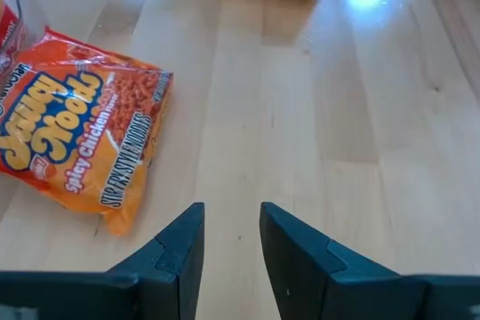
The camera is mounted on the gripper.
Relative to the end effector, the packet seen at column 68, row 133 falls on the left.
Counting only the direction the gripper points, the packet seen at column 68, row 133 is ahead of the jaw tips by 87 millimetres.
